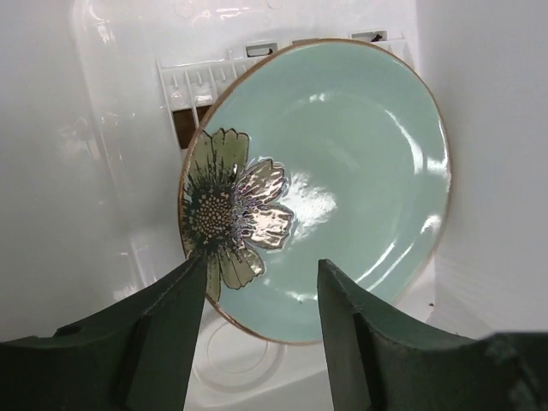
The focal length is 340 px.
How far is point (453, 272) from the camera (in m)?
0.274
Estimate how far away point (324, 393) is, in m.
0.258
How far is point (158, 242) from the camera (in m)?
0.222
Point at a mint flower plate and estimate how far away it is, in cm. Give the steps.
Pixel: (317, 160)
Opposite edges: (187, 254), (441, 121)
Apparent size = √((441 − 187)² + (254 − 121)²) = 287 px
Real size ≈ 19.4 cm
Depth = focal length × real size / apparent size = 340 × 19.4 / 287 = 23.0 cm
